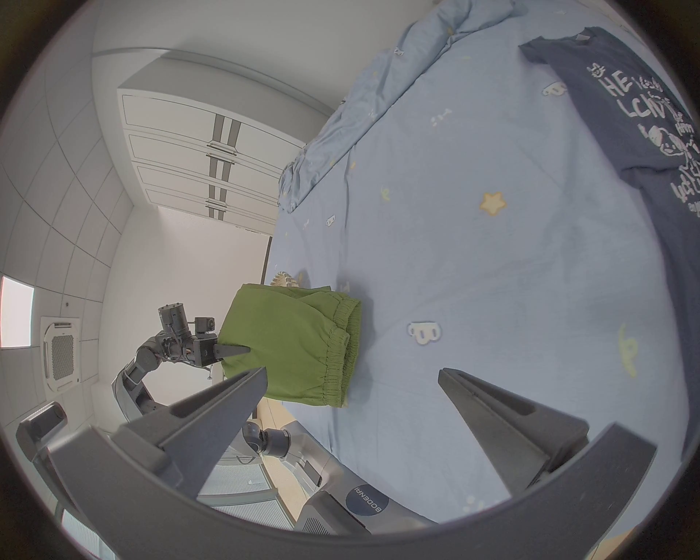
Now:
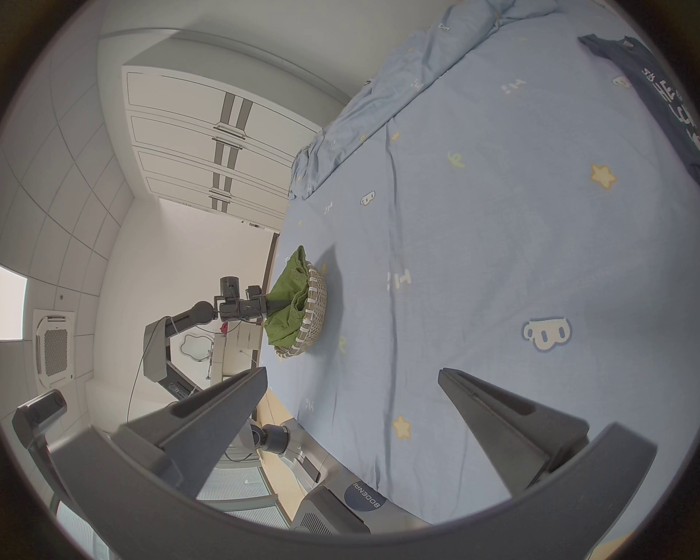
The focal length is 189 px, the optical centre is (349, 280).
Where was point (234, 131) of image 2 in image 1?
[226, 148]
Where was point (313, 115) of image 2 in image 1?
[298, 131]
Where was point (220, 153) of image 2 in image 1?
[214, 168]
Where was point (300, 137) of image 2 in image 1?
[288, 151]
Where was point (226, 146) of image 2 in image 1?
[220, 161]
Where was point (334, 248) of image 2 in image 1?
[307, 261]
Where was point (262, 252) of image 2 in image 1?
[259, 256]
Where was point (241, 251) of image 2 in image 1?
[238, 255]
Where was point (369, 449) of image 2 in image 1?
[324, 418]
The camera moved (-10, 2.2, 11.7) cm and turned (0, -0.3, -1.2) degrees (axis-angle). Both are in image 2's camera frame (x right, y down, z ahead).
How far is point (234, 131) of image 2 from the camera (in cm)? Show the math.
Same point in image 1: (226, 148)
Lens distortion: too large to triangulate
Depth by eye ≈ 95.8 cm
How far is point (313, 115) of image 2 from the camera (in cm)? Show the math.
Same point in image 1: (298, 131)
Lens distortion: too large to triangulate
Depth by eye ≈ 96.2 cm
